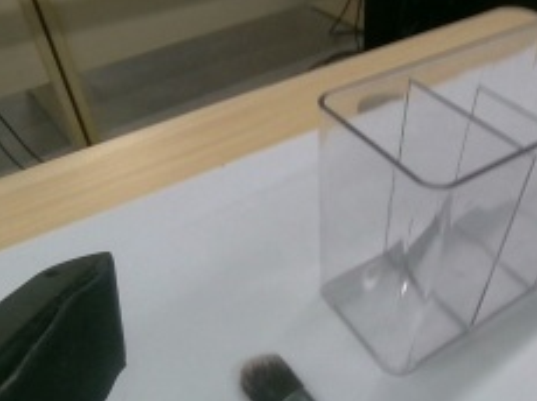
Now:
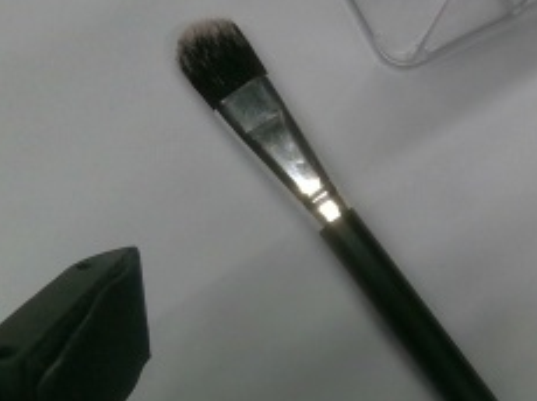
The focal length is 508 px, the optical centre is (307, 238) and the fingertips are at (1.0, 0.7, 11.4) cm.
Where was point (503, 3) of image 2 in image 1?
[459, 324]
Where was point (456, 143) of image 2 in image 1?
out of view
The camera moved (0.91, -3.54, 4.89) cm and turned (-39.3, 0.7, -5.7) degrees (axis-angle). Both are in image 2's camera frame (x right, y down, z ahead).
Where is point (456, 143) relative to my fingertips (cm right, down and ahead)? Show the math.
Same point in image 1: out of view, so can't triangulate
Estimated depth ~ 14.8 cm
Right of the camera = (x - centre x) * depth / focal length = (456 - 307) * 14.8 / 508 = 4.3 cm
Down from the camera = (y - centre y) * depth / focal length = (143 - 238) * 14.8 / 508 = -2.8 cm
Offset = (right, down, depth) - fingertips = (4.3, -2.8, 14.8) - (1.0, 0.7, 11.4) = (3.3, -3.5, 3.4) cm
Between the fingers? no
